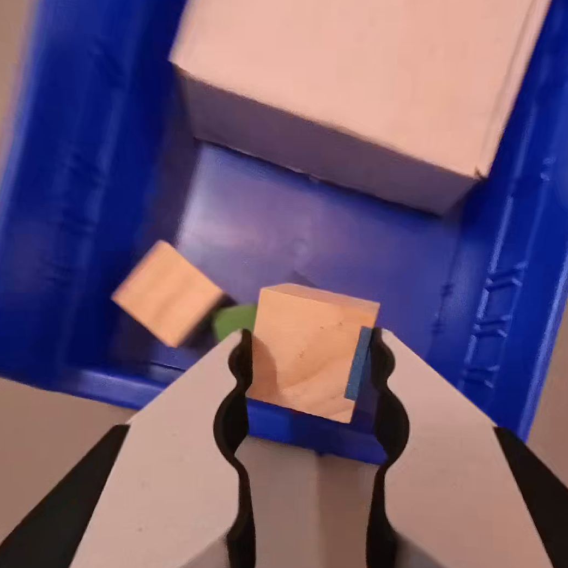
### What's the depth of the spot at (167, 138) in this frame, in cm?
28.1 cm

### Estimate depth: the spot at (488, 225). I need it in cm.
23.5 cm

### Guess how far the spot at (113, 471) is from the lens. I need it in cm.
7.7 cm

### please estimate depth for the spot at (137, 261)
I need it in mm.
271 mm

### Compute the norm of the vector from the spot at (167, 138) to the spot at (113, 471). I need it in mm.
235 mm

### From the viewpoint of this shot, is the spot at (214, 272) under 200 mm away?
no

